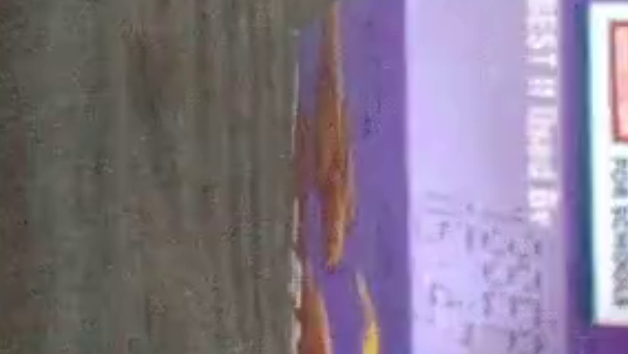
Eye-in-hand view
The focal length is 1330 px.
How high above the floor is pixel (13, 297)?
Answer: Roughly 0 mm.
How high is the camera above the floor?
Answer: Roughly 539 mm.
